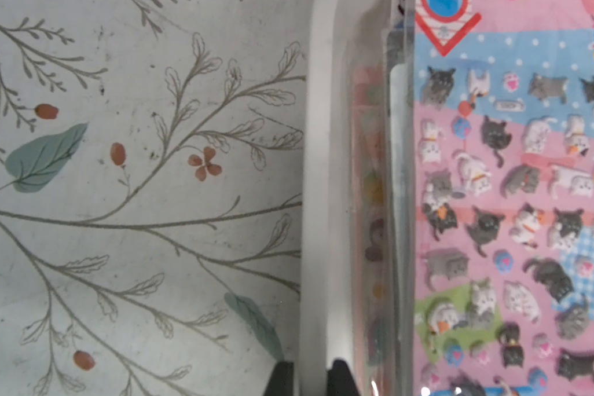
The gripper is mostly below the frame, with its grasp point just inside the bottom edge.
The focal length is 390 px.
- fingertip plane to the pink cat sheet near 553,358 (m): 0.015
